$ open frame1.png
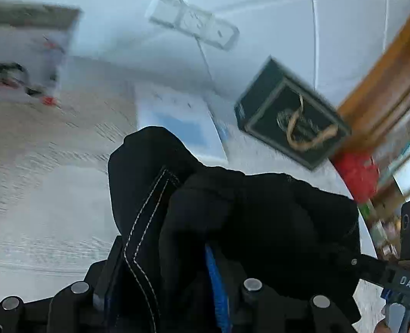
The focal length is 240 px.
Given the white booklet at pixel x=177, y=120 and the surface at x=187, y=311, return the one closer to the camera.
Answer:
The surface at x=187, y=311
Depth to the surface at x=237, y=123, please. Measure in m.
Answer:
Approx. 0.579 m
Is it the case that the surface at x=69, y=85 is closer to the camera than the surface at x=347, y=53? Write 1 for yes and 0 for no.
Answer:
1
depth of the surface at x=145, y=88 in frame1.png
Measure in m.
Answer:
Approx. 0.452 m
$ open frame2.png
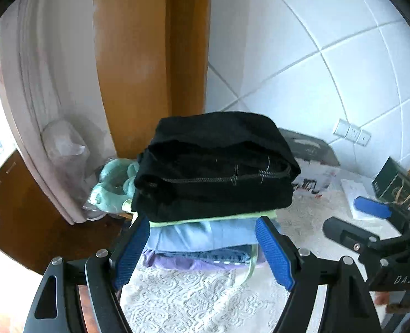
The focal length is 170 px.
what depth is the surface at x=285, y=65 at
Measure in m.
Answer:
Approx. 0.514 m
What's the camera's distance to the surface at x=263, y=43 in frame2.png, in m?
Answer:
Approx. 0.478 m
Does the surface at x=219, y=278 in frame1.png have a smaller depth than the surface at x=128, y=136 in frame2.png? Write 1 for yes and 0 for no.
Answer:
1
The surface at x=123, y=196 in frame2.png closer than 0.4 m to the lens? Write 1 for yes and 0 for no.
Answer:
0
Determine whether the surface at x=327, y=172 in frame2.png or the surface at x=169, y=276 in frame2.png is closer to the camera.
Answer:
The surface at x=169, y=276 in frame2.png
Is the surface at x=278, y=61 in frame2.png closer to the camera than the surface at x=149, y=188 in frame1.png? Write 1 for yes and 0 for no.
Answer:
0
